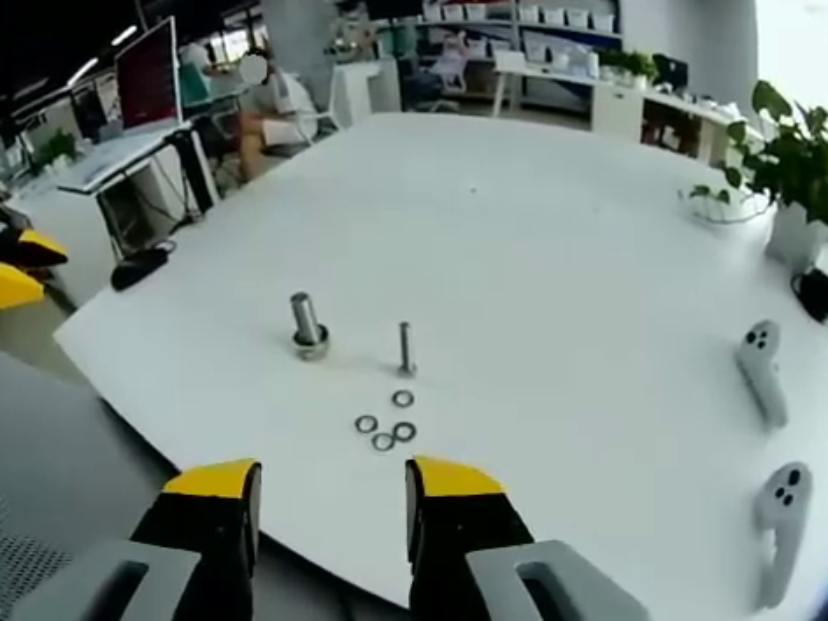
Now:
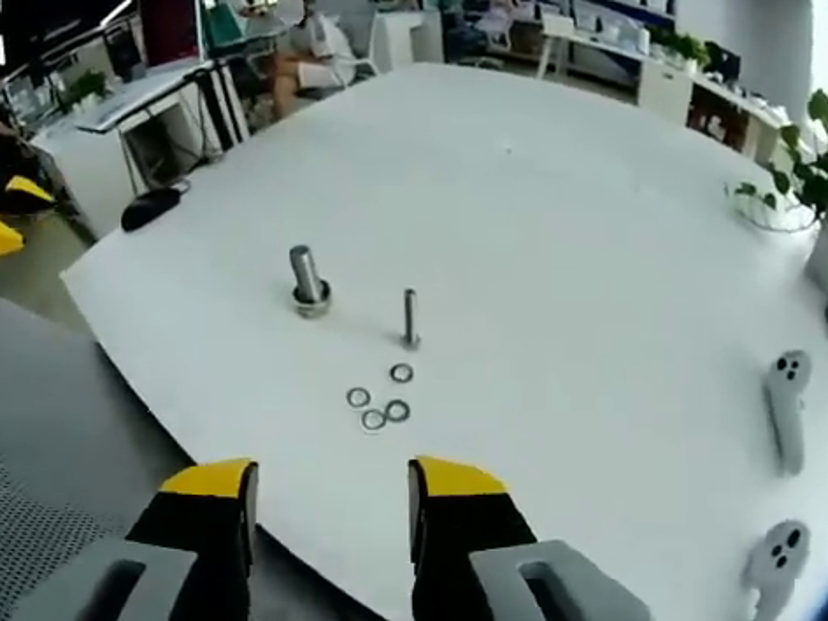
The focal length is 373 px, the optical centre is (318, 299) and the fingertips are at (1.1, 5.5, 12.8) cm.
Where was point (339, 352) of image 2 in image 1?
[342, 387]
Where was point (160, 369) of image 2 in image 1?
[164, 415]
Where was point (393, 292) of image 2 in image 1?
[388, 327]
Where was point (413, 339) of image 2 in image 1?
[410, 368]
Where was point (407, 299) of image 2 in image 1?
[403, 331]
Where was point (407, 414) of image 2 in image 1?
[414, 434]
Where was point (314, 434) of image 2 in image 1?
[328, 461]
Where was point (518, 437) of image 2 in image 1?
[516, 441]
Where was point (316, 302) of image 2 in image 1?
[316, 344]
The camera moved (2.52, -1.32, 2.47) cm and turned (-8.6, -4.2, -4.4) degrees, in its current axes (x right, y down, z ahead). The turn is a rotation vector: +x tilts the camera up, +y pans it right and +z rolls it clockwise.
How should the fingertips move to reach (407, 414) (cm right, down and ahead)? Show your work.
Same point in image 1: (414, 434)
Lens distortion: too large to triangulate
Depth by eye ≈ 25.9 cm
Right of the camera ≈ 6.5 cm
Down from the camera ≈ 8.5 cm
Offset = (right, down, depth) - fingertips = (6.5, 8.5, 25.9) - (1.1, 5.5, 12.8) = (5.4, 3.0, 13.1) cm
Between the fingers? no
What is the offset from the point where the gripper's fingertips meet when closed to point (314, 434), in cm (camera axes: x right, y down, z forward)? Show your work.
Same point in image 1: (328, 461)
Lens distortion: too large to triangulate
Depth by eye ≈ 26.3 cm
Right of the camera ≈ -0.3 cm
Down from the camera ≈ 10.0 cm
Offset = (right, down, depth) - fingertips = (-0.3, 10.0, 26.3) - (1.1, 5.5, 12.8) = (-1.4, 4.5, 13.5) cm
Between the fingers? no
